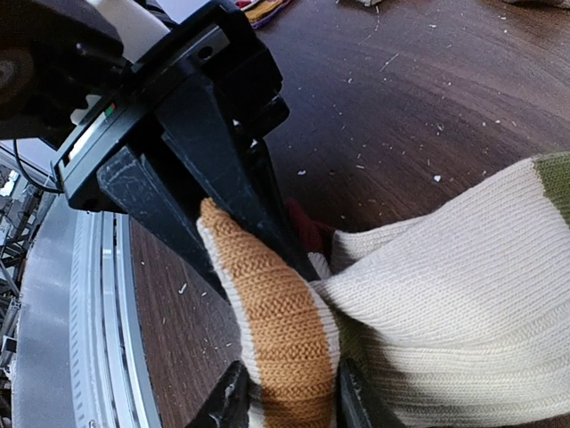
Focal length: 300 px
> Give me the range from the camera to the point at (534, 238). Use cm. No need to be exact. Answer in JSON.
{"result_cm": 6}
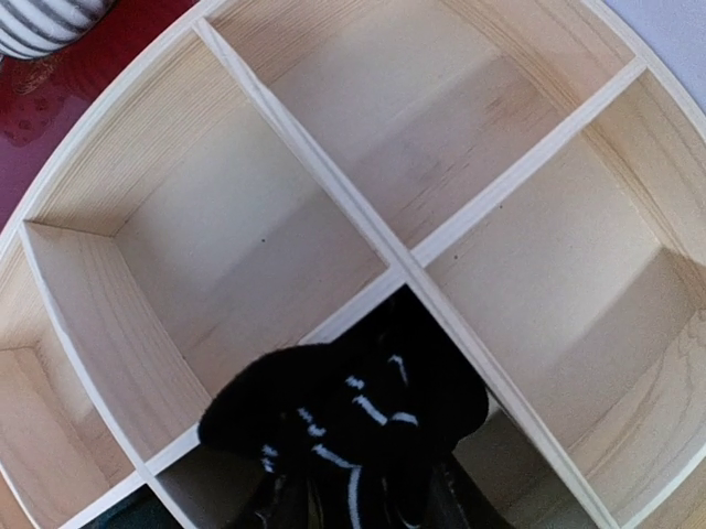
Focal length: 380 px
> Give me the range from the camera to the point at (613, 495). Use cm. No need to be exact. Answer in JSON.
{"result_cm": 7}
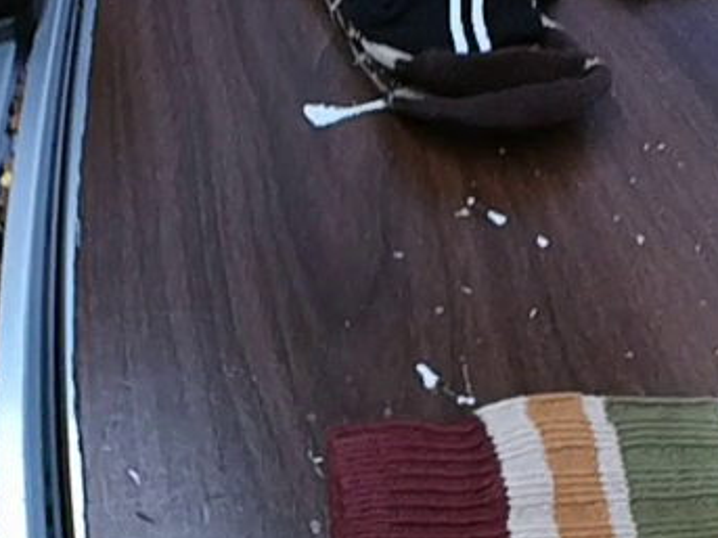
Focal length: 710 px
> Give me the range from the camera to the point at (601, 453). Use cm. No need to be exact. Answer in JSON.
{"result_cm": 16}
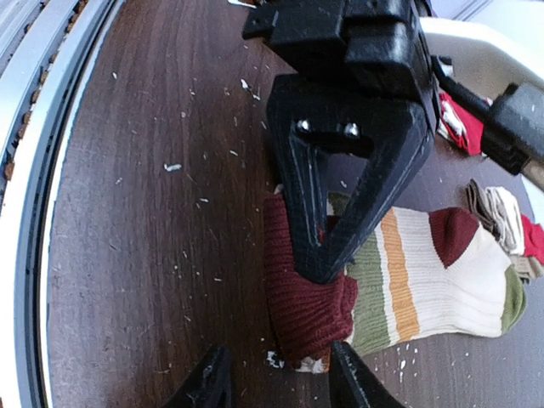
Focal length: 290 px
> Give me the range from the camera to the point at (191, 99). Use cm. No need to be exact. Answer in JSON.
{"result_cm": 15}
